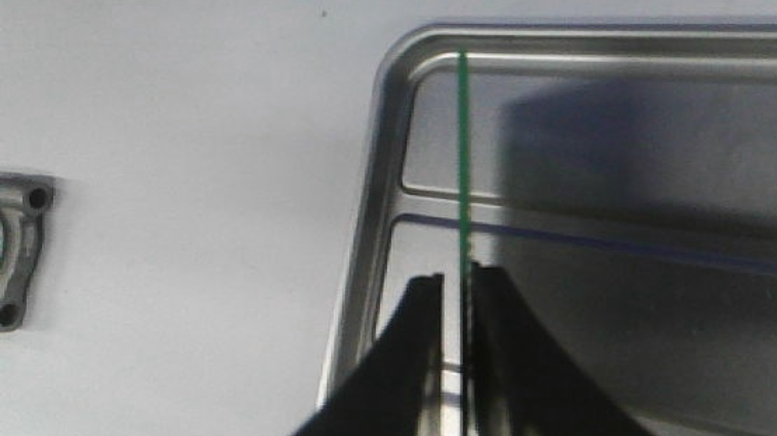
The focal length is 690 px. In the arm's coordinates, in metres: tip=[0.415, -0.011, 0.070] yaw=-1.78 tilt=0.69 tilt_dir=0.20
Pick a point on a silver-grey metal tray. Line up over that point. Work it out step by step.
Silver-grey metal tray: at (683, 194)
Going straight down, the gripper lands at: (544, 323)
Offset right in the image: about 0.037 m
Offset up in the image: about 0.029 m
Image right, in the arm's axes = (cos(yaw), sin(yaw)) = (cos(-1.78), sin(-1.78)) = (-0.208, -0.978)
Image up, in the arm's axes = (-sin(yaw), cos(yaw)) = (0.978, -0.208)
Move = offset right * image right + offset up * image up = 0.037 * (-0.208, -0.978) + 0.029 * (0.978, -0.208) = (0.021, -0.042) m
Target = tip + move = (0.415, -0.011) + (0.021, -0.042) = (0.436, -0.053) m
Distance to move = sqrt(0.021^2 + (-0.042)^2) = 0.047 m
Lined up to begin with (within 0.02 m)? 0.047 >= 0.02, so no
